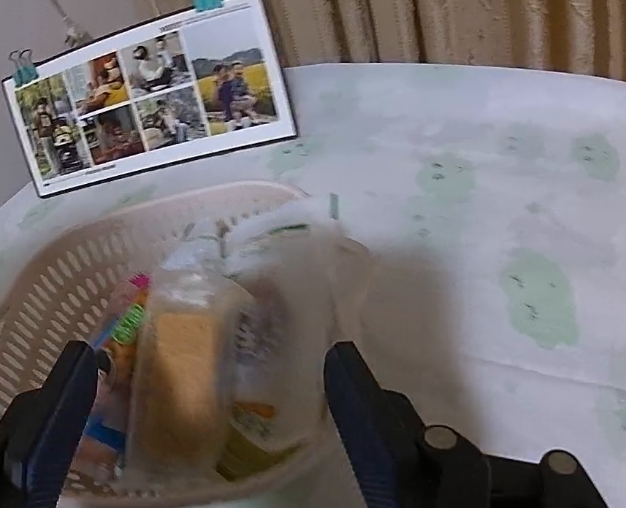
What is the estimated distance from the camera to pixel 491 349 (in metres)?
0.213

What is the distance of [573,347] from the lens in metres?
0.202

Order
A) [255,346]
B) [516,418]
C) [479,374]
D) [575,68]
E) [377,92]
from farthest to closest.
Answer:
[575,68] → [377,92] → [479,374] → [516,418] → [255,346]

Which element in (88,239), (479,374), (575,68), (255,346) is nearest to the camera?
(255,346)

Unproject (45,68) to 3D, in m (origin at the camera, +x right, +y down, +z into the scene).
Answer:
(-0.265, -0.193, 0.369)

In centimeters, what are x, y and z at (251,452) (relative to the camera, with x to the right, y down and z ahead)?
(-1.7, 6.4, 13.4)

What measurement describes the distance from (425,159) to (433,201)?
5.6 centimetres

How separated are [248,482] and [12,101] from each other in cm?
46.4

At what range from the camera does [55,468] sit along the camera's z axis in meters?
0.071

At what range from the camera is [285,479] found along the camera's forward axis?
0.115m

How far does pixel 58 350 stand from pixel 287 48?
0.878 m

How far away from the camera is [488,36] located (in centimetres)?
77.3

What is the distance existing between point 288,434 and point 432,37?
31.52 inches

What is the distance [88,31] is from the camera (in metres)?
0.898

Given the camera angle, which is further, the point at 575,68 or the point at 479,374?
the point at 575,68

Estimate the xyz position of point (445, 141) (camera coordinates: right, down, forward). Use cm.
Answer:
(11.5, -9.1, 35.9)

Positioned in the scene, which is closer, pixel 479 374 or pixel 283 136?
pixel 479 374

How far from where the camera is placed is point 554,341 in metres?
0.208

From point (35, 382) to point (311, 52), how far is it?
0.889 meters

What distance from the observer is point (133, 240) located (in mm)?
239

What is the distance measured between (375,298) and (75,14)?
3.384 feet

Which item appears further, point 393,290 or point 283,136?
point 283,136

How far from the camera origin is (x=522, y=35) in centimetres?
68.9
